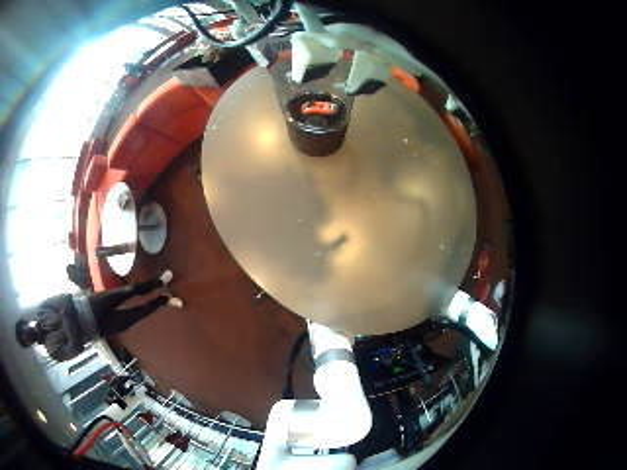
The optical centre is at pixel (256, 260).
farther from lens, the surface at column 287, row 255 or the surface at column 163, row 185 = The surface at column 163, row 185
farther from lens, the surface at column 255, row 277 or the surface at column 206, row 216 = The surface at column 206, row 216
farther from lens, the surface at column 316, row 347 or the surface at column 249, row 302 = The surface at column 249, row 302
